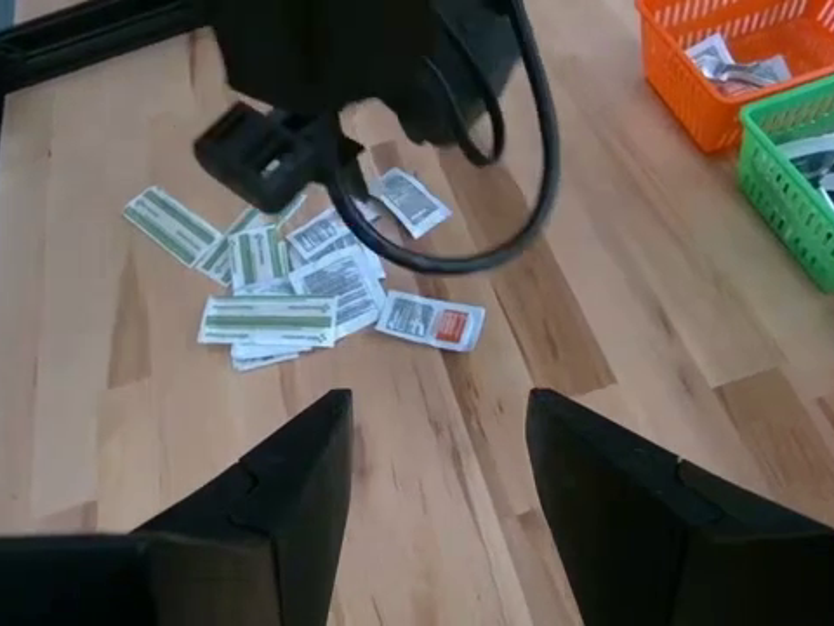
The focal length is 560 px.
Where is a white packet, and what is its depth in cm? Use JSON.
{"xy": [424, 320], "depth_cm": 34.8}
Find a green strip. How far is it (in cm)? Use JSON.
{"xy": [150, 197], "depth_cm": 43.8}
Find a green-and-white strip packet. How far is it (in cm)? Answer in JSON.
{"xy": [263, 320], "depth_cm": 36.2}
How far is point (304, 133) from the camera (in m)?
0.25
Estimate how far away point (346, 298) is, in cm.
36.1
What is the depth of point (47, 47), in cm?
52.9
